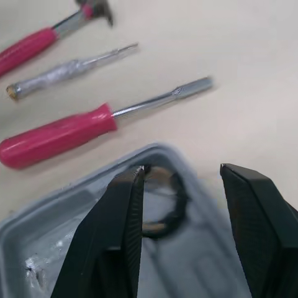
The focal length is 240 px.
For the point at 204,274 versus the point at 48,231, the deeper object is the point at 48,231.
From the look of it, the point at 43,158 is 20.1 centimetres from the camera.
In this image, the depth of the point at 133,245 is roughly 7.0 centimetres.
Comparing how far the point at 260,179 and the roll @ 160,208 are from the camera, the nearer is the point at 260,179.
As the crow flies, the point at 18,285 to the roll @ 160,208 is 9.2 centimetres.
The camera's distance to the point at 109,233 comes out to 6.2 centimetres.
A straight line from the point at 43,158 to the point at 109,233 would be 15.9 centimetres long.
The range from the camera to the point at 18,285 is 13.9 centimetres.
